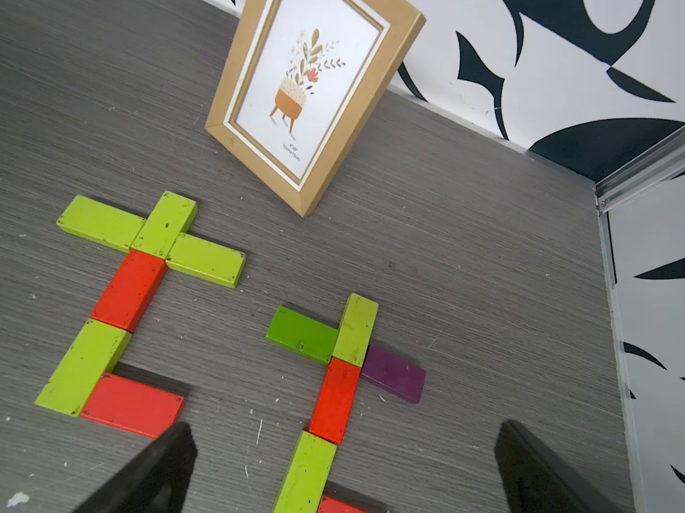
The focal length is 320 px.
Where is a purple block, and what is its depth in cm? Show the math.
Position in the image: (394, 374)
Edges: (364, 359), (422, 388)
Apparent size = sqrt((422 - 364)**2 + (388 - 359)**2) = 65 px
Real size ~ 5.8 cm
Depth = focal length * real size / apparent size = 320 * 5.8 / 65 = 28.6 cm
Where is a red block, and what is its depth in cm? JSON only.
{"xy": [128, 405], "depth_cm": 22.8}
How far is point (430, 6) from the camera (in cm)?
39.6
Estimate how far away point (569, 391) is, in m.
0.339
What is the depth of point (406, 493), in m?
0.260
